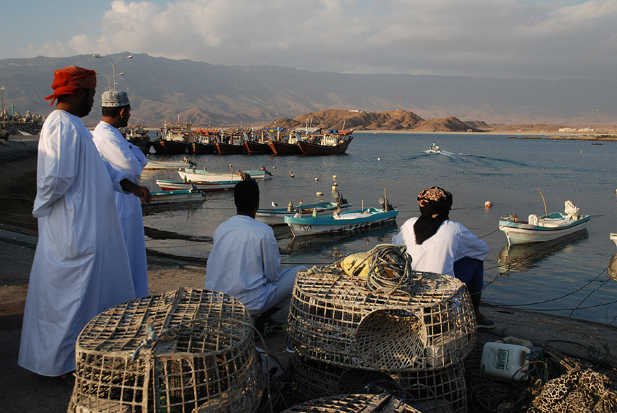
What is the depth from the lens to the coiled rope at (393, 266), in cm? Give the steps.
Edges: (390, 244), (390, 293)
Actual size parallel to the image plane: about 29.4 cm
Size in the image = 293 - 244 = 49 px
Focal length: about 490 px
Depth = focal length * actual size / size in the image = 490 * 29.4 / 49 = 294.0 cm
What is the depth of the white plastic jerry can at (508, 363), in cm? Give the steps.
Edges: (481, 356), (528, 363)
Actual size parallel to the image plane: about 30.8 cm
Size in the image = sqrt((528 - 481)^2 + (363 - 356)^2) = 48 px
Depth = focal length * actual size / size in the image = 490 * 30.8 / 48 = 314.4 cm
